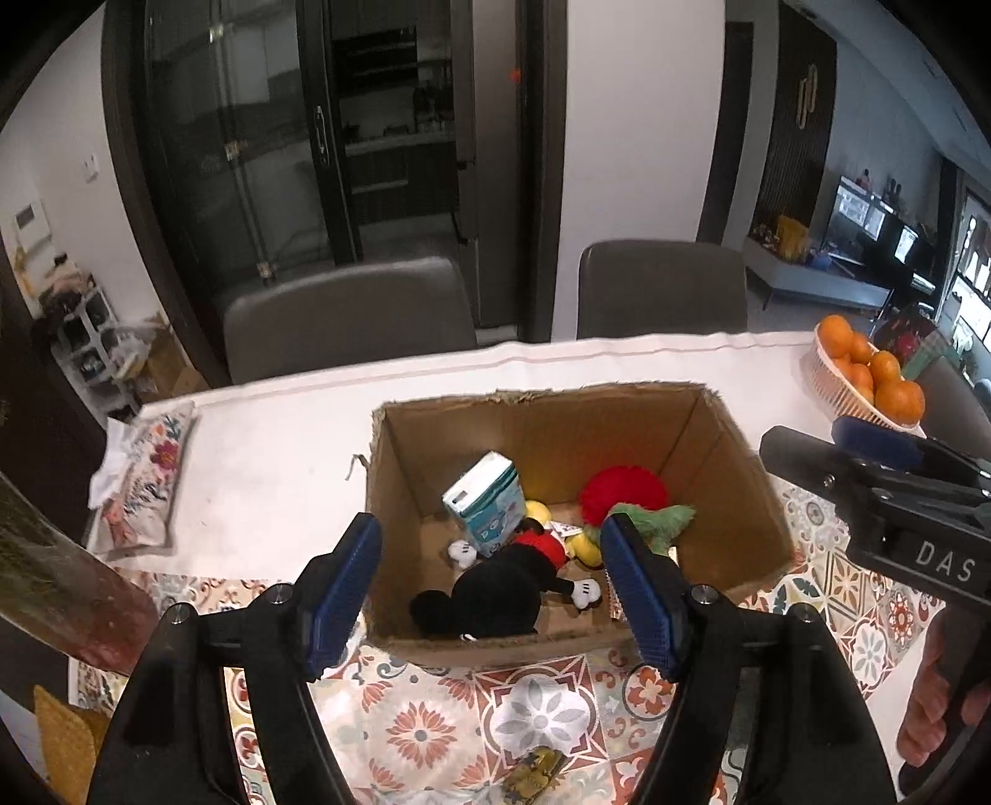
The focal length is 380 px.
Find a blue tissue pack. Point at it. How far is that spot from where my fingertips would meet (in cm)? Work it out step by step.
Where the fingertips would meet: at (490, 520), depth ≈ 13.1 cm
Blue tissue pack: at (487, 510), depth ≈ 25.8 cm
Ahead = object depth - fingertip depth = 25.8 - 13.1 = 12.7 cm
Right of the fingertips ≈ -0.3 cm
Down from the fingertips ≈ 2.7 cm
Straight-line distance = √(ahead² + right² + down²) = √(12.7² + (-0.3)² + 2.7²) = 13.0 cm
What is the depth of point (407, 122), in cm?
243.3
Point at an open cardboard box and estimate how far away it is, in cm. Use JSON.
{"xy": [743, 488], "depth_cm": 20.8}
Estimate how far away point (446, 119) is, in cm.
243.1
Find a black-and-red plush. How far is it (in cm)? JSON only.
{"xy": [513, 583], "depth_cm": 24.3}
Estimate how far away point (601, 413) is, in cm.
25.5
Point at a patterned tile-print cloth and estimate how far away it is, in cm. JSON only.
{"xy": [545, 711], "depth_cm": 22.9}
